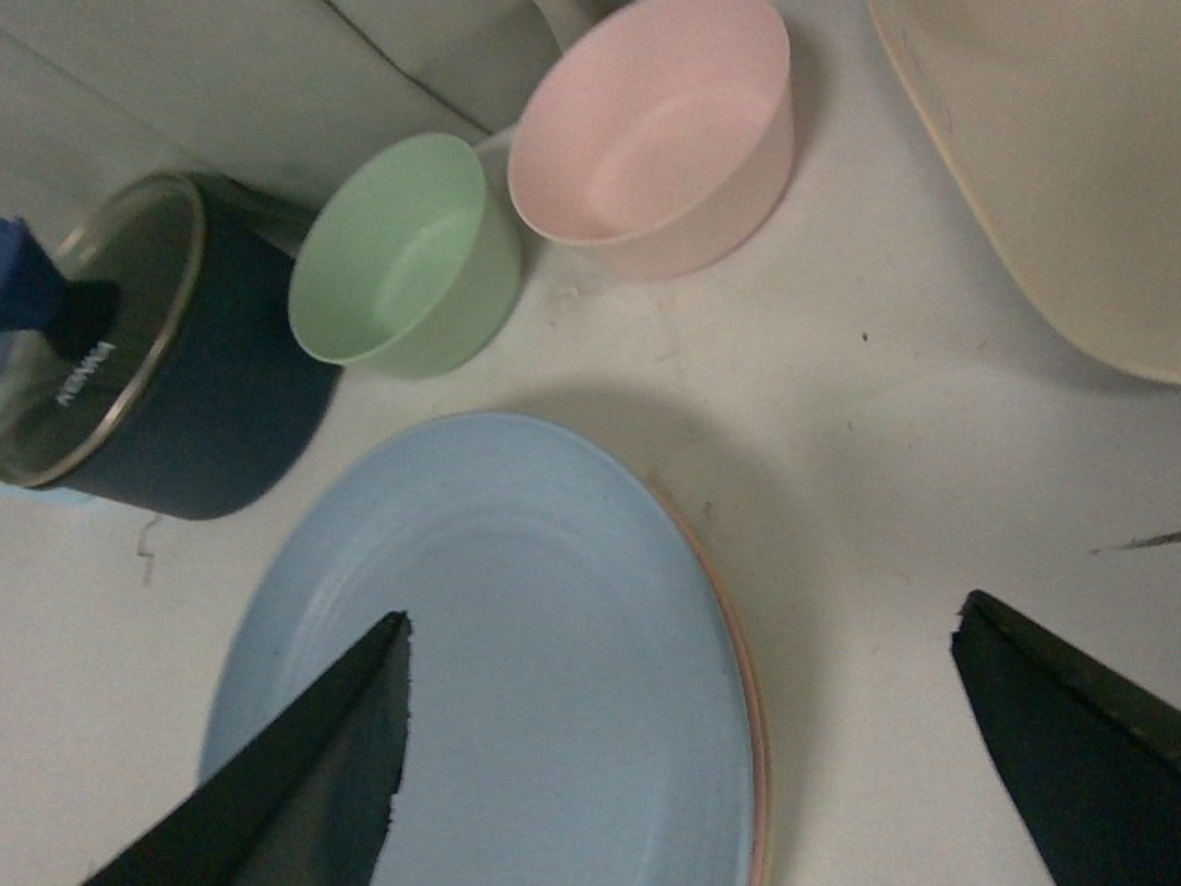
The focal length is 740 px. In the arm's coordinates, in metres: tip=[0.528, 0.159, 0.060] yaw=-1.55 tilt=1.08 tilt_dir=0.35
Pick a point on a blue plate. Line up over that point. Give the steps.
Blue plate: pixel (580, 752)
Spot straight below the gripper: (865, 719)
Error right in the picture ≈ -0.091 m
Error up in the picture ≈ -0.006 m
Picture right, in the arm's axes = (cos(yaw), sin(yaw)) = (cos(-1.55), sin(-1.55)) = (0.021, -1.000)
Picture up, in the arm's axes = (-sin(yaw), cos(yaw)) = (1.000, 0.021)
Move = error right · picture right + error up · picture up = -0.091 · (0.021, -1.000) + (-0.006) · (1.000, 0.021) = (-0.008, 0.091) m
New position = tip + move = (0.528, 0.159) + (-0.008, 0.091) = (0.520, 0.250) m
Distance to move = √((-0.008)² + 0.091²) = 0.091 m
Already lined up (within 0.02 m)? 0.091 ≥ 0.02, so no
